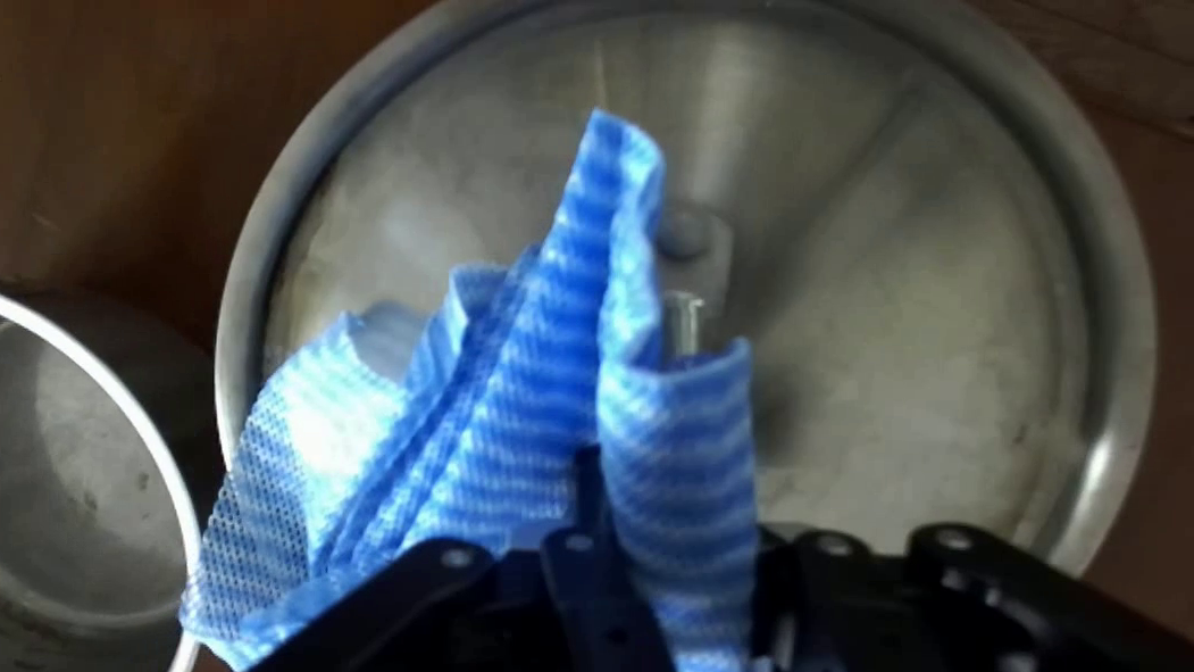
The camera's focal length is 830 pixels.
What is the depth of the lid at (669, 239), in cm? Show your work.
Real size ≈ 19.7 cm
Edge pixels: (269, 178), (1151, 314)
Size in pixels = sqrt((1151 - 269)^2 + (314 - 178)^2) = 892 px
Depth = focal length * real size / size in pixels = 830 * 19.7 / 892 = 18.3 cm
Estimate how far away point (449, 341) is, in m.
0.172
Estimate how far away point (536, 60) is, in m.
0.188
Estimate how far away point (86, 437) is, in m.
0.306
